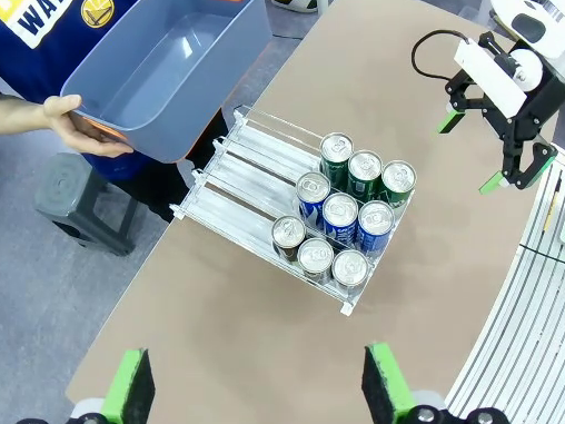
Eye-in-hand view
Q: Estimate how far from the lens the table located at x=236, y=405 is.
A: Looks like 62.5 centimeters.
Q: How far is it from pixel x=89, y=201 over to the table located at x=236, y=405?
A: The distance is about 110.6 centimeters.
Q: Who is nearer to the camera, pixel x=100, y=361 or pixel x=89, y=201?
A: That would be pixel x=100, y=361.
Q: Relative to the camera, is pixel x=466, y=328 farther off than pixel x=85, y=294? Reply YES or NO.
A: NO
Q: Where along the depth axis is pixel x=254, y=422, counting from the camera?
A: The camera is 61.2 centimeters from pixel x=254, y=422.
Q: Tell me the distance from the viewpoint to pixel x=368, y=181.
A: Pixel x=368, y=181 sits about 58.5 centimeters away.
